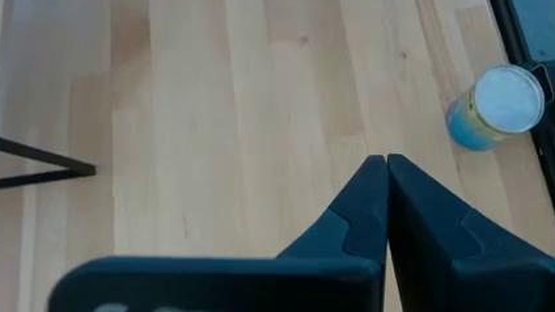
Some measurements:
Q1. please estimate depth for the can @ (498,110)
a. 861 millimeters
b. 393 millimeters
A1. b

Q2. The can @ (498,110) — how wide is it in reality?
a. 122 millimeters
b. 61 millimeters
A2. b

